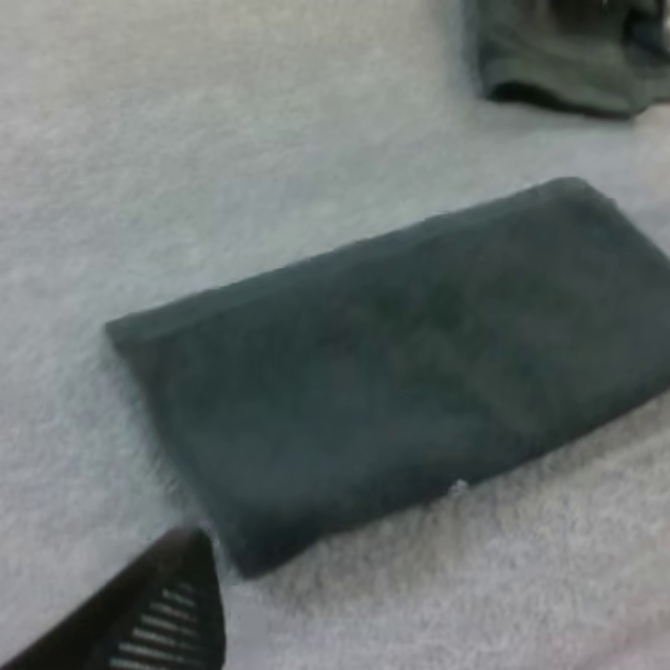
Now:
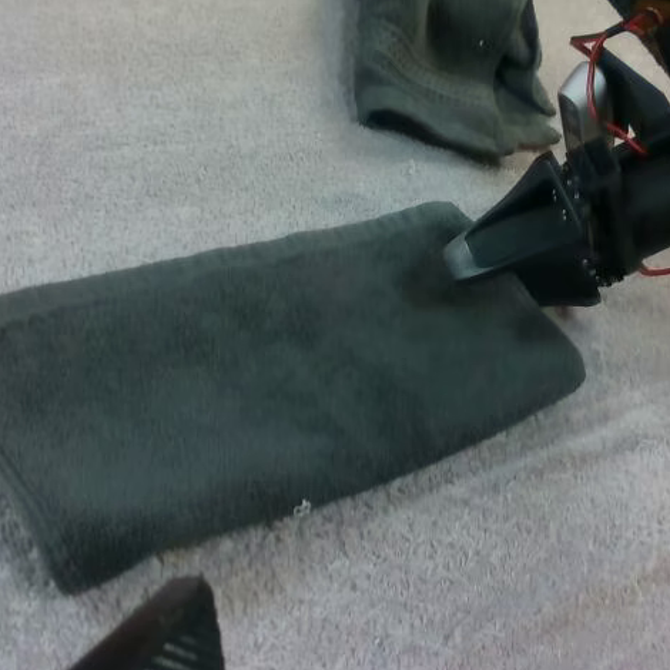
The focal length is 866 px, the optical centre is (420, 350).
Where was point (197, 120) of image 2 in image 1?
[329, 117]
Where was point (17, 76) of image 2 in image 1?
[162, 95]
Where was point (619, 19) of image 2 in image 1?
out of view
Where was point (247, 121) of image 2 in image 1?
[376, 112]
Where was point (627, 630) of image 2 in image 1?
out of view
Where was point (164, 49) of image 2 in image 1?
[293, 51]
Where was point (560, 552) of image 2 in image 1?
out of view
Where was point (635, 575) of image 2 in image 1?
out of view
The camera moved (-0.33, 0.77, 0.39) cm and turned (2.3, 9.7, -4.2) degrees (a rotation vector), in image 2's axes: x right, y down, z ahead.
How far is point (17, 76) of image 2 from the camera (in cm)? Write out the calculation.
In image 1: (162, 95)
Lens distortion: small
Corrected for the turn = (162, 95) rotated by (-2.3, -9.7, 4.2) degrees = (16, 92)
Shift in y = 92 - 76 = 16 px
Pixels from centre = 92 - 350 = -258 px
Depth = (focal length * move down - pixels from centre * move ahead) / shift = (866 * 0.77 - (-258) * 0.39) / 16 = (666.82 - (-100.62)) / 16 = 767.44 / 16 = 48.0 cm
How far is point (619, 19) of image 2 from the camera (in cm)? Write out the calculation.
In image 1: out of view, so can't triangulate
Depth by eye ≈ 76.9 cm
